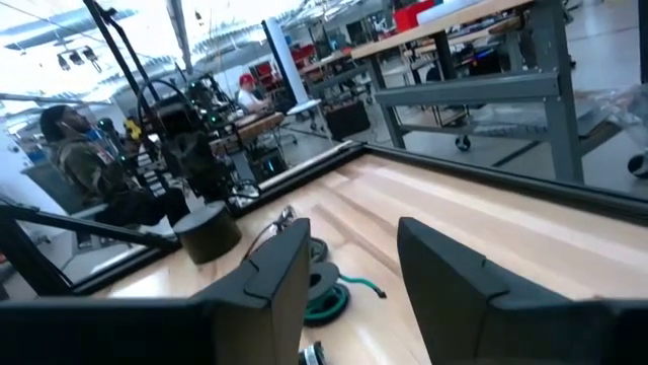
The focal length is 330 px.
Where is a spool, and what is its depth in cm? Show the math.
Position in the image: (208, 231)
Edge pixels: (183, 247), (232, 219)
Apparent size = √((232 - 183)² + (247 - 219)²) = 56 px
Physical size ≈ 9.9 cm
Depth = focal length · physical size / apparent size = 330 · 9.9 / 56 = 58.3 cm
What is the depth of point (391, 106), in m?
2.184
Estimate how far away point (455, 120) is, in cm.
189.4
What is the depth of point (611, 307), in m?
0.036
